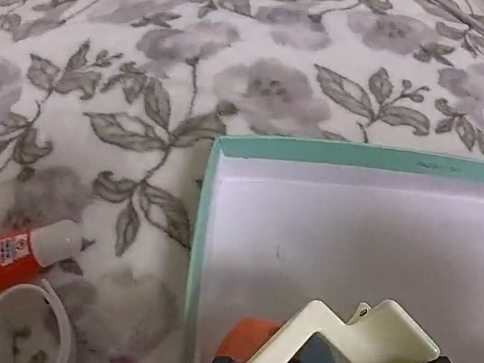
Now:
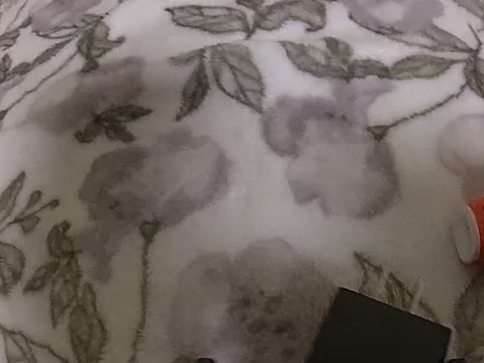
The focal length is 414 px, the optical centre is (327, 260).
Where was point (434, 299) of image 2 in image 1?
out of view
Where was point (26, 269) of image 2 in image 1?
out of view
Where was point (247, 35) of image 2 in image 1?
out of view
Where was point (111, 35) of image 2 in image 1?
out of view
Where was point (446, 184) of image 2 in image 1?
out of view
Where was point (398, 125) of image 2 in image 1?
out of view
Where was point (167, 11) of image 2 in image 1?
out of view
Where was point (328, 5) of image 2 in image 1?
out of view
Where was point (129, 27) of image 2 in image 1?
out of view
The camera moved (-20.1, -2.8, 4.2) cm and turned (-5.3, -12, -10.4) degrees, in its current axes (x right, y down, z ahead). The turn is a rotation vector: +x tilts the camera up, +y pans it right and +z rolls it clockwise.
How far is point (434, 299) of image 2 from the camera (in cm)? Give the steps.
Match in image 1: out of view, so can't triangulate
Depth: about 14.6 cm
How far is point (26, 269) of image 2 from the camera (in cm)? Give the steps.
Match in image 1: out of view, so can't triangulate
Depth: about 14.3 cm
